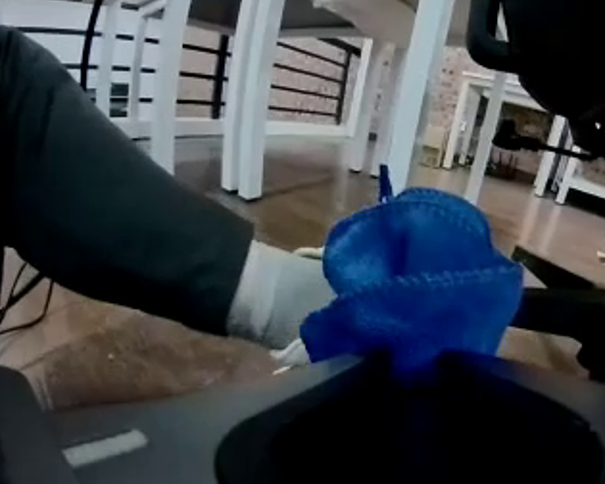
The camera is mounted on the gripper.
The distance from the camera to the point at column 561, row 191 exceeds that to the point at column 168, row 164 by 0.52 metres.
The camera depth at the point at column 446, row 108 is 2.31 metres.
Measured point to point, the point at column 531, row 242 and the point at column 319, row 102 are 2.51 metres apart.
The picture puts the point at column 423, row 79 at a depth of 0.44 metres.
